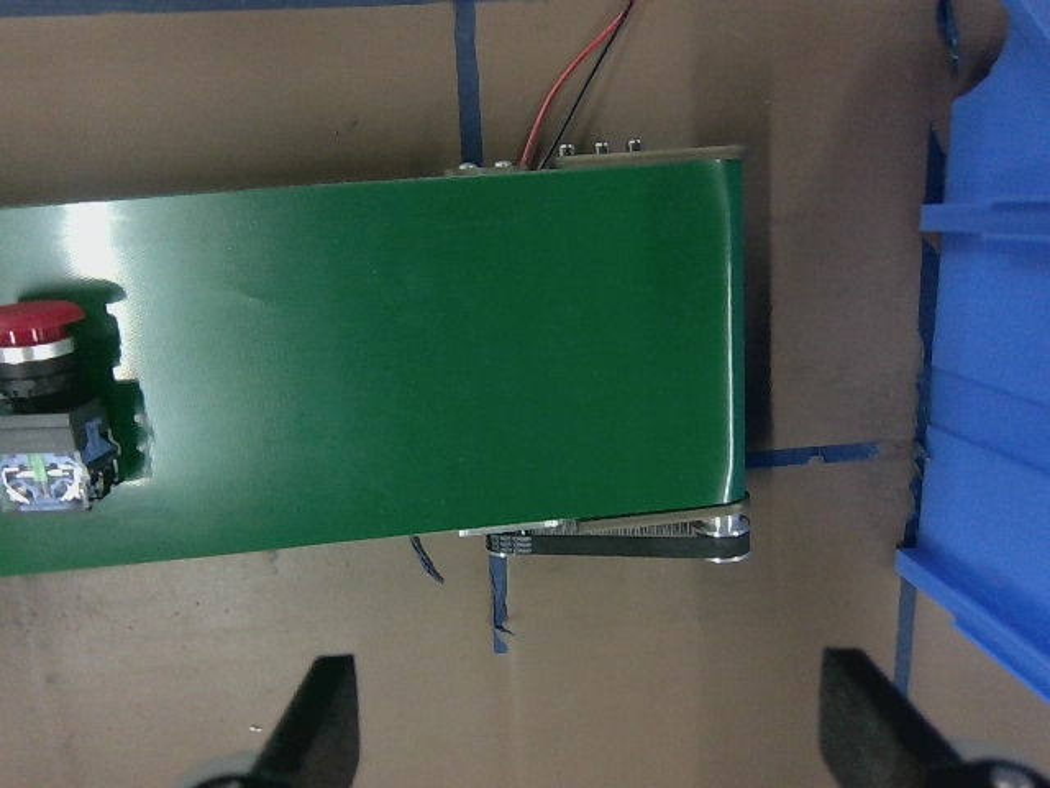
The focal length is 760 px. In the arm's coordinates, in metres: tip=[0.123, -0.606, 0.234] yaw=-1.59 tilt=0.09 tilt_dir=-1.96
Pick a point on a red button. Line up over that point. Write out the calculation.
Red button: at (30, 320)
Where the gripper would land: (521, 469)
Gap right in the picture ≈ -0.184 m
Gap up in the picture ≈ 0.070 m
Picture right, in the arm's axes = (cos(yaw), sin(yaw)) = (cos(-1.59), sin(-1.59)) = (-0.019, -1.000)
Picture up, in the arm's axes = (-sin(yaw), cos(yaw)) = (1.000, -0.019)
Move = gap right * picture right + gap up * picture up = -0.184 * (-0.019, -1.000) + 0.070 * (1.000, -0.019) = (0.073, 0.183) m
New position = tip + move = (0.123, -0.606) + (0.073, 0.183) = (0.196, -0.423) m
Distance to move = sqrt(0.073^2 + 0.183^2) = 0.197 m
Lined up before the move (within 0.02 m)? 0.197 >= 0.02, so no
